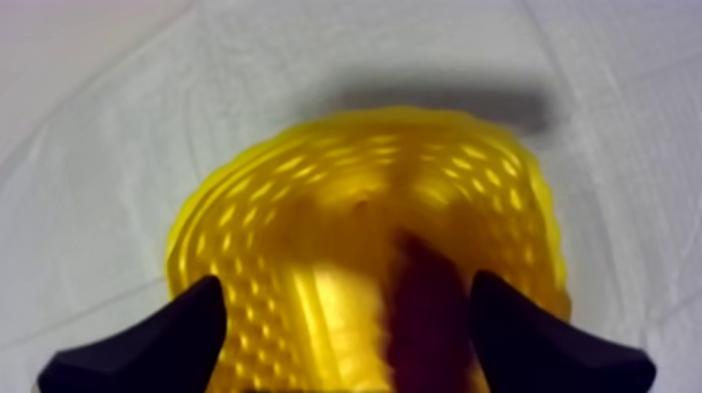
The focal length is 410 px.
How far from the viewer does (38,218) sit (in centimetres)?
31.6

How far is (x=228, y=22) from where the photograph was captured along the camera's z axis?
283 millimetres

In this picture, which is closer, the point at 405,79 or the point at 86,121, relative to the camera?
the point at 405,79

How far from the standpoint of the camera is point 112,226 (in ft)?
0.98

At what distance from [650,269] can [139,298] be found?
15.68 inches

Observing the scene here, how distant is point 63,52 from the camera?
271mm

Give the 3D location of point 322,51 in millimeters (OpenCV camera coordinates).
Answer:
(-28, -103, 272)

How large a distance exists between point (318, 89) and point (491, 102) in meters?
0.12

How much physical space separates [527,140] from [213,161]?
22.0cm

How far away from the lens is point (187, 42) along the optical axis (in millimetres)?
288

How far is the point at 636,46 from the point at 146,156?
15.38 inches

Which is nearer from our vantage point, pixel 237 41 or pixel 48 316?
pixel 237 41

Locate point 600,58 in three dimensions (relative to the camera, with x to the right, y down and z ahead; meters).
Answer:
(0.170, -0.101, 0.243)

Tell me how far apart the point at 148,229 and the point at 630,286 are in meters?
0.37

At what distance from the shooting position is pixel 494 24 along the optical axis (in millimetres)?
255

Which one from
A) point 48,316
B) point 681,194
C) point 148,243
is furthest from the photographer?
point 48,316

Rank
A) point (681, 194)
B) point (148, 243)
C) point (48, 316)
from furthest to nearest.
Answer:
point (48, 316)
point (148, 243)
point (681, 194)

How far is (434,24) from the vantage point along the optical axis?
26.1cm

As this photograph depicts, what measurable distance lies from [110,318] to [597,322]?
0.39m

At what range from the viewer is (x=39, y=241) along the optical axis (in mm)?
316

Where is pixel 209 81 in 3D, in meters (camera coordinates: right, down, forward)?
(-0.117, -0.089, 0.285)

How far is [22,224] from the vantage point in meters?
0.32
